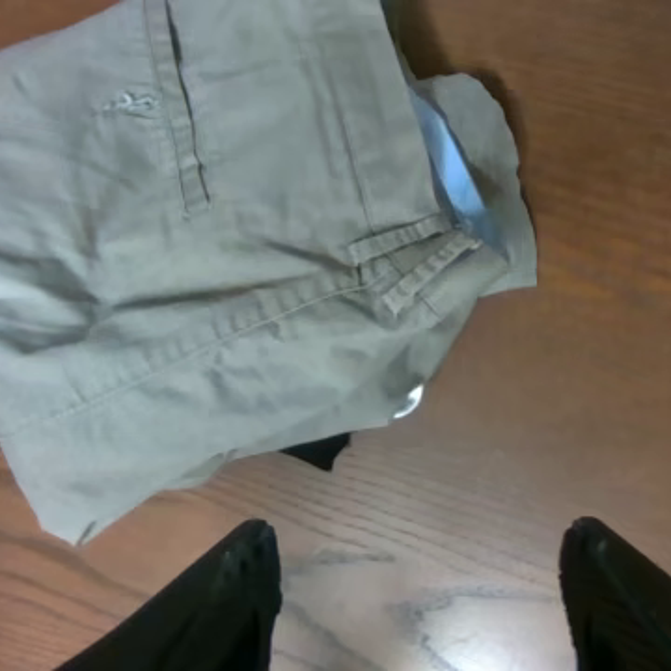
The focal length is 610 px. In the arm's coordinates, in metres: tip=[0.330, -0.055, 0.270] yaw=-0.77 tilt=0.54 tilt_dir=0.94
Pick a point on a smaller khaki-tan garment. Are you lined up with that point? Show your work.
Smaller khaki-tan garment: pixel (204, 269)
Going straight down, the gripper lands at: (458, 427)
Gap right in the picture ≈ -0.110 m
Gap up in the picture ≈ 0.076 m
Picture right, in the arm's axes = (cos(yaw), sin(yaw)) = (cos(-0.77), sin(-0.77)) = (0.718, -0.696)
Picture up, in the arm's axes = (-sin(yaw), cos(yaw)) = (0.696, 0.718)
Move = gap right · picture right + gap up · picture up = -0.110 · (0.718, -0.696) + 0.076 · (0.696, 0.718) = (-0.026, 0.131) m
New position = tip + move = (0.330, -0.055) + (-0.026, 0.131) = (0.304, 0.076) m
Length of the move = √((-0.026)² + 0.131²) = 0.134 m
Lined up (within 0.02 m)? 0.134 ≥ 0.02, so no
